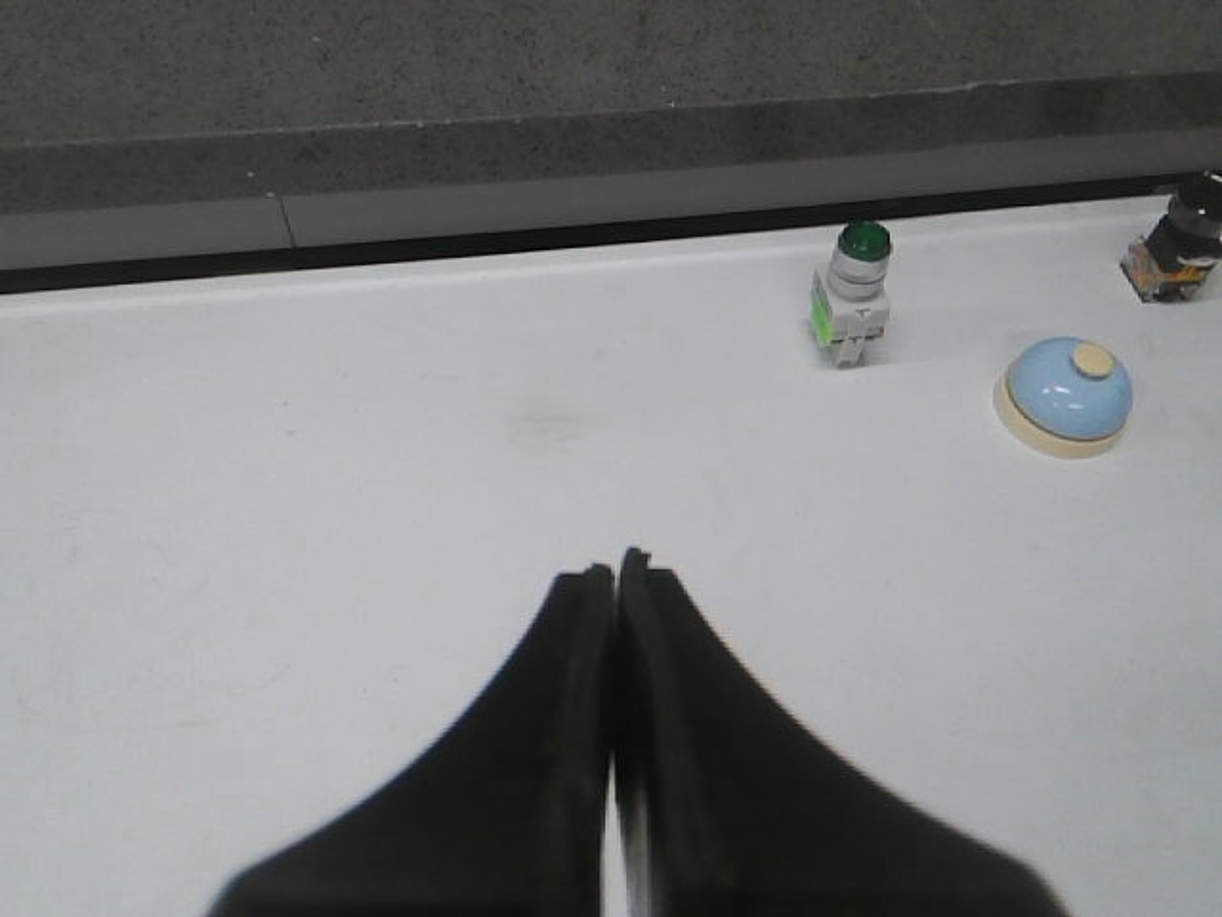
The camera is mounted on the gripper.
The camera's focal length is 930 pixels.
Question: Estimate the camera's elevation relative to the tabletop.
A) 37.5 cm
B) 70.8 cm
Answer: A) 37.5 cm

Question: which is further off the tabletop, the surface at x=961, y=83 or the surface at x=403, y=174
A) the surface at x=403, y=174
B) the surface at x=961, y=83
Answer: B) the surface at x=961, y=83

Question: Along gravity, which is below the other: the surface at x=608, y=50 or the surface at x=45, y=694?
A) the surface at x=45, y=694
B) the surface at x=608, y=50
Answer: A) the surface at x=45, y=694

